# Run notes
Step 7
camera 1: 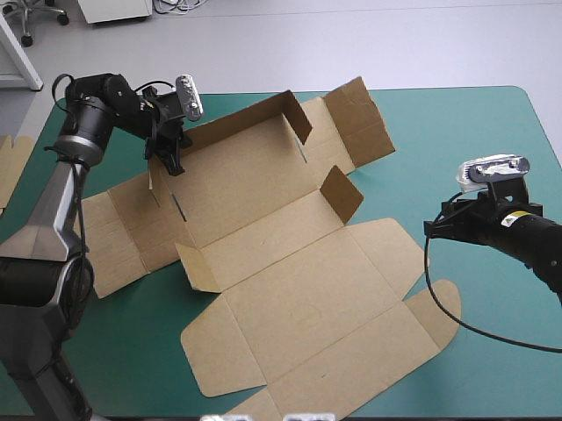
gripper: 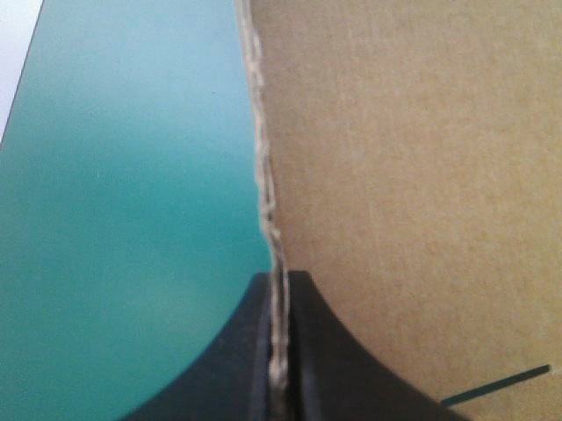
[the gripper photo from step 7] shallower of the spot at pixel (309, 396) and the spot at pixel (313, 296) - the spot at pixel (309, 396)
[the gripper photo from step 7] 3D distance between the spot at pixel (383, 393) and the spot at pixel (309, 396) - 0.011 meters
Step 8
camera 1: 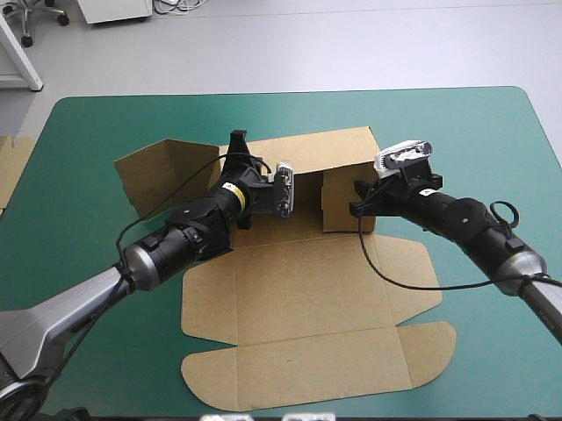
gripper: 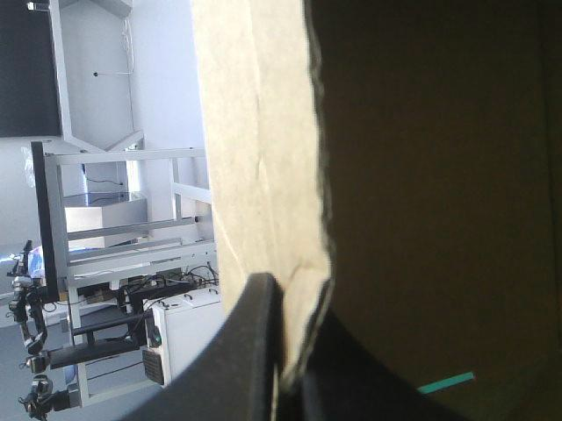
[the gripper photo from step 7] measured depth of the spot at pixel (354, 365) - 0.073 meters
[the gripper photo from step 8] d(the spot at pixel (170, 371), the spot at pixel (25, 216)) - 2.201 meters
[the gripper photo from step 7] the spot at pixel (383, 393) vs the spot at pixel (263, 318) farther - the spot at pixel (263, 318)
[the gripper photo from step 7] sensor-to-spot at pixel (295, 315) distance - 0.092 meters
